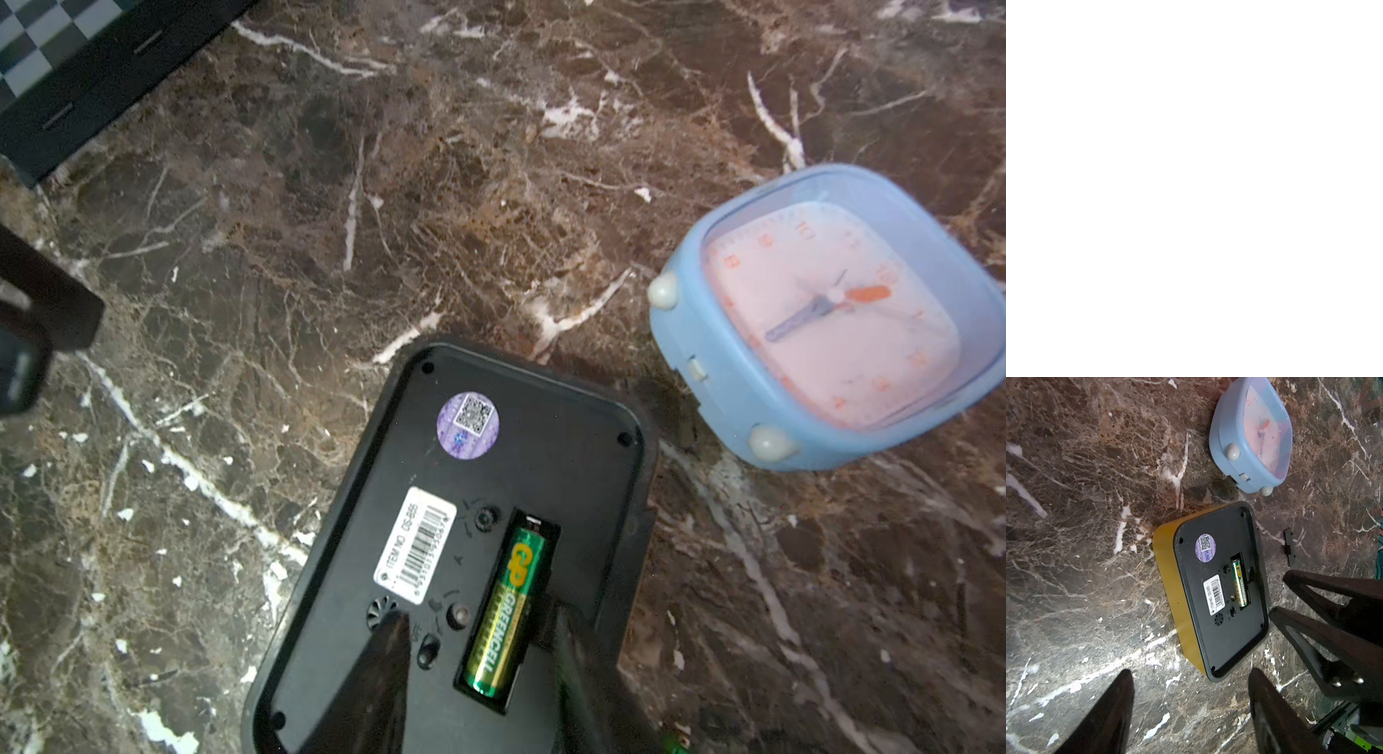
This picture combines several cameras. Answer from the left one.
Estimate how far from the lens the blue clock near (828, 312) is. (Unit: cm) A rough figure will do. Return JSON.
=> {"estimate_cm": 15}
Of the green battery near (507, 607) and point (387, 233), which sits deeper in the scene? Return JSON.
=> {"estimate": "point (387, 233)"}
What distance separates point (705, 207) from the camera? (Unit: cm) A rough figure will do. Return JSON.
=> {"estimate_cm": 21}
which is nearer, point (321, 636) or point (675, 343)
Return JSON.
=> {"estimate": "point (321, 636)"}
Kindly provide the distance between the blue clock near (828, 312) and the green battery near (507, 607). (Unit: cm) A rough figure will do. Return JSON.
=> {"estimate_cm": 14}
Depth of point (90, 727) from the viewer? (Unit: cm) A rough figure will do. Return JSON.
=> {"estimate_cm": 17}
